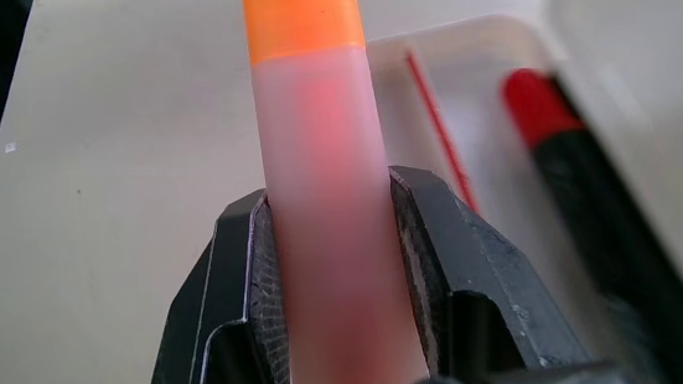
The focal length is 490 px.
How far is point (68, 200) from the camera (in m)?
0.182
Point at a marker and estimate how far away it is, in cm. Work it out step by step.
Location: (353, 332)
Edges: (264, 173), (383, 150)
Span in pixels = sqrt((383 - 264)^2 + (173 - 150)^2) = 121 px
Actual span: about 2.3 cm
Distance from the camera = focal length * actual span / span in pixels = 490 * 2.3 / 121 = 9.3 cm
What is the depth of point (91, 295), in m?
0.162
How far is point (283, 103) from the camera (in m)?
0.093
